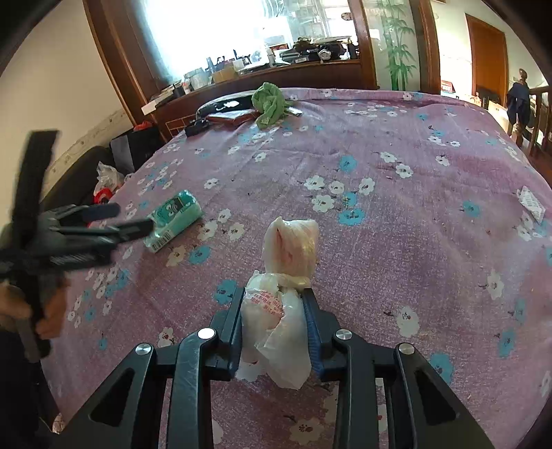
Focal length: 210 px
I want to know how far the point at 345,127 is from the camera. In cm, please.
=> 29.7 cm
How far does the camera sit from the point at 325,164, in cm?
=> 23.9 cm
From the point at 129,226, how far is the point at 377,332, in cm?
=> 20.6 cm
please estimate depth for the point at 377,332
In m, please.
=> 0.113 m
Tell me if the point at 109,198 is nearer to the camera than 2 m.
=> yes
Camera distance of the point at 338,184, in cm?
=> 21.1 cm
